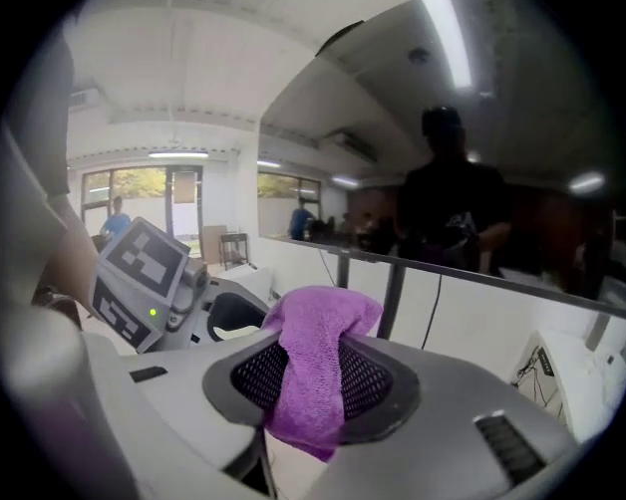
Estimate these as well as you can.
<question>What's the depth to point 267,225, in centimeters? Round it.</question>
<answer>About 71 centimeters from the camera.</answer>
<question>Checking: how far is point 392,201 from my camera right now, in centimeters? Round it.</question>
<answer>About 26 centimeters from the camera.</answer>
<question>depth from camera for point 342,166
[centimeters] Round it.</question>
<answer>Depth: 33 centimeters.</answer>
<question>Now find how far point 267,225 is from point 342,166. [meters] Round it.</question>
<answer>Just about 0.48 meters.</answer>
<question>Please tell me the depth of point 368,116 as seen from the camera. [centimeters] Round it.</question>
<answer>It's roughly 25 centimeters from the lens.</answer>
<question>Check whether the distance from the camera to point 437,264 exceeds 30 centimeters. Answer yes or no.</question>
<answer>No.</answer>
